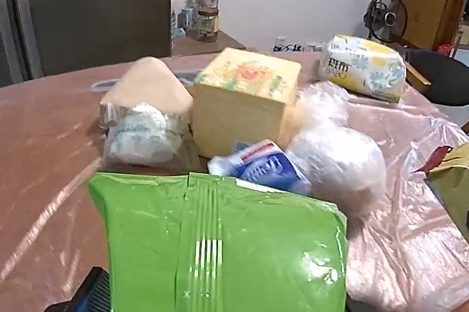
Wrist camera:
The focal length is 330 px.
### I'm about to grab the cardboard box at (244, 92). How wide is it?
7.2 cm

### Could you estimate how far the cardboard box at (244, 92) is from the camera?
23.7 cm

